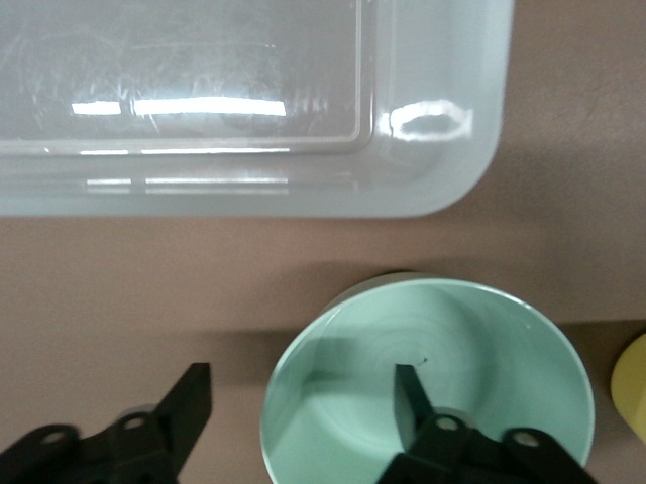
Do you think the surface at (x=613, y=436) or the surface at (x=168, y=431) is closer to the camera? the surface at (x=168, y=431)
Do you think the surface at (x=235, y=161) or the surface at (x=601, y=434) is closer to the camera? the surface at (x=235, y=161)
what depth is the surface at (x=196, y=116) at roughly 0.157 m
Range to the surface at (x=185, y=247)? roughly 0.168 m
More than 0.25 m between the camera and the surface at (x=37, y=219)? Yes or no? no
